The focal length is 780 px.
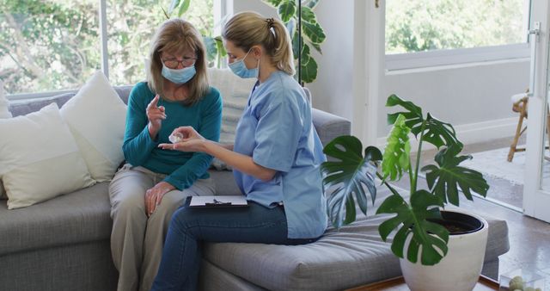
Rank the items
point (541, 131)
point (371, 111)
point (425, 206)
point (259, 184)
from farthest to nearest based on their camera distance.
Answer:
point (371, 111) → point (541, 131) → point (259, 184) → point (425, 206)

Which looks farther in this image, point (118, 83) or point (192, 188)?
point (118, 83)

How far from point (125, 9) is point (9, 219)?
6.61 ft

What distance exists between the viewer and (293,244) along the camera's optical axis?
2.72m

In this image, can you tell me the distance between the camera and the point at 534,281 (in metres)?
2.17

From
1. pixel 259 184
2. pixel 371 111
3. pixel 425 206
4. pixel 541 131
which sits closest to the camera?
pixel 425 206

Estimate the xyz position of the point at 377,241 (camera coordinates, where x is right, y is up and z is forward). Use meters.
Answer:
(0.36, -0.33, 2.72)

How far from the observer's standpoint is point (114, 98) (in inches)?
137

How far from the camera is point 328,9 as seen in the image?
5.03 m

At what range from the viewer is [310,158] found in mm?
2748

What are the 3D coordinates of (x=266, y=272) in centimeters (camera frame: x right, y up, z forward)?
(-3, -41, 250)

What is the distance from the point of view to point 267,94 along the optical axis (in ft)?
8.80

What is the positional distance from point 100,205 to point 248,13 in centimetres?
96

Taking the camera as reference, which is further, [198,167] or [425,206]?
[198,167]

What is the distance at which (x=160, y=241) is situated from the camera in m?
2.88

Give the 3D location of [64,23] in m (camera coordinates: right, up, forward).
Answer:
(-1.20, 0.69, 4.46)

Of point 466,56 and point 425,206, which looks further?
point 466,56

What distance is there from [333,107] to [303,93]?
2.38 m

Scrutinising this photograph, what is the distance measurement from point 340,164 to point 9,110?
1.69 metres

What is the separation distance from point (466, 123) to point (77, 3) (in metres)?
3.00

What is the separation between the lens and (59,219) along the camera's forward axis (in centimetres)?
293

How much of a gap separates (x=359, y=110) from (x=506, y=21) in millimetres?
1536

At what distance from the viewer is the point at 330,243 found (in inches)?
106
